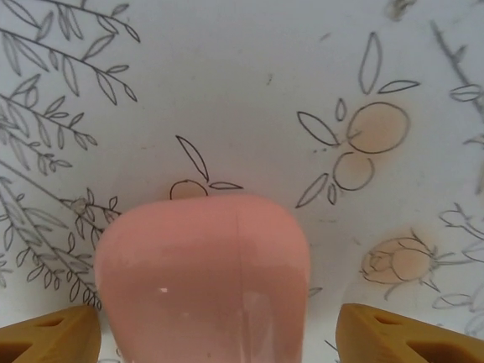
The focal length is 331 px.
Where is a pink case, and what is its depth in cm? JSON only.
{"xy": [203, 294], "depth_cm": 6.2}
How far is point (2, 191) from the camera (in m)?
0.07
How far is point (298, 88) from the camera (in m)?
0.06
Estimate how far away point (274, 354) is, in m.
0.07
